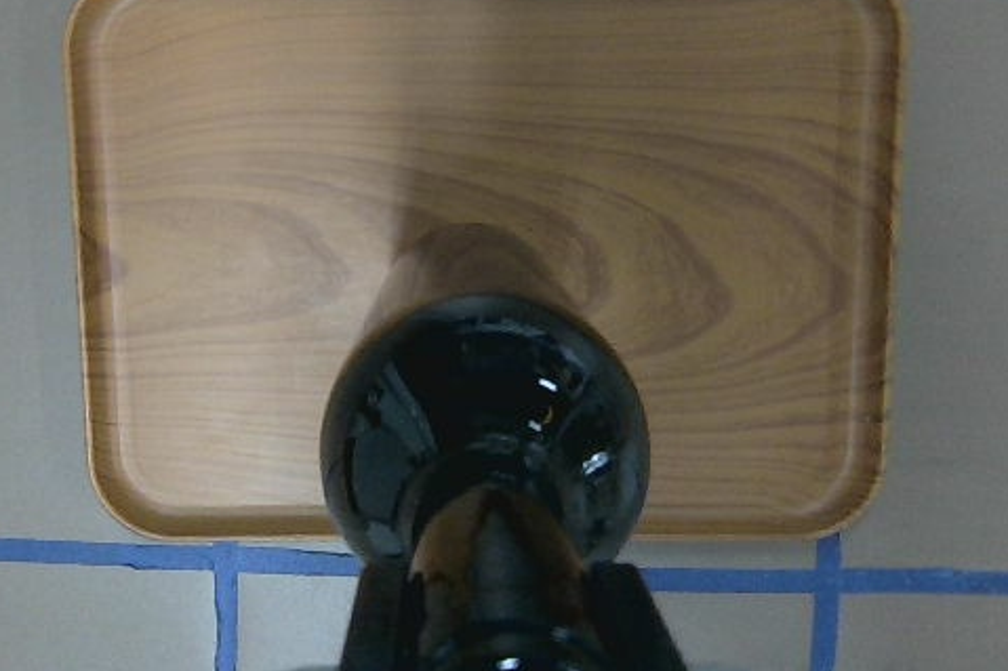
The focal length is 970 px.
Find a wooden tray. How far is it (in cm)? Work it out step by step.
Pixel: (674, 118)
Endpoints: (81, 246), (891, 243)
Size in pixels = √((891 - 81)² + (246 - 243)²) = 810 px
Actual size ≈ 31.4 cm
Distance from the camera = focal length × actual size / size in pixels = 970 × 31.4 / 810 = 37.6 cm
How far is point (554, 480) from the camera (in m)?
0.183
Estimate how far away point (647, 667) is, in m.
0.125
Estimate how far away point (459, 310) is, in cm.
21.0
